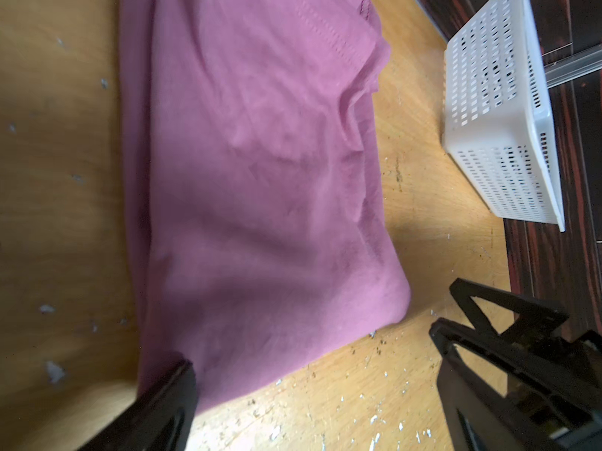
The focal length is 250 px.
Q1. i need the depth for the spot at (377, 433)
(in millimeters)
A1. I'd estimate 207 millimeters.

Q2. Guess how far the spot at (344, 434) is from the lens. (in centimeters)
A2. Close to 18.2 centimeters.

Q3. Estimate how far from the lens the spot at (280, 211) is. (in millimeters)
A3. It's about 135 millimeters away.

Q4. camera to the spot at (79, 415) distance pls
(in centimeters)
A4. It's about 9.5 centimeters away.

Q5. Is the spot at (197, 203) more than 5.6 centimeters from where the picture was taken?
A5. Yep

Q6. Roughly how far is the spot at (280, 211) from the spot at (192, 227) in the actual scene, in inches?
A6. The distance is about 1.7 inches.

